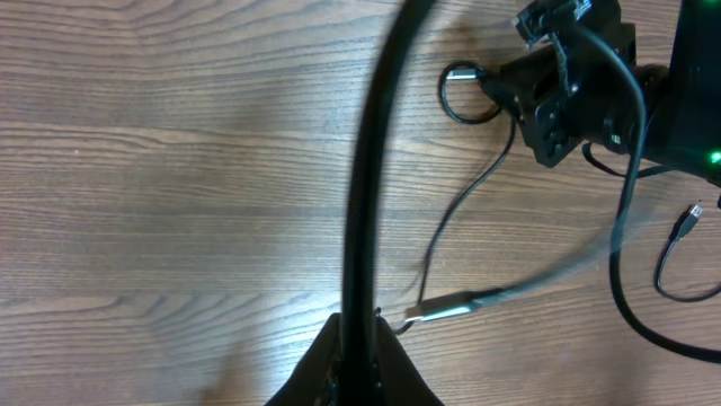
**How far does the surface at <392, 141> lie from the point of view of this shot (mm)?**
363 mm.

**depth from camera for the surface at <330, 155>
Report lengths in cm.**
35.6 cm.

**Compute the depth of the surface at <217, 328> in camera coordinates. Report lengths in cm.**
37.6 cm.

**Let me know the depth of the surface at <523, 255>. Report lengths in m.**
0.415 m.

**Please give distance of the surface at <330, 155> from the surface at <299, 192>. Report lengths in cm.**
4.8 cm.

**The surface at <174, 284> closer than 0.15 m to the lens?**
No.

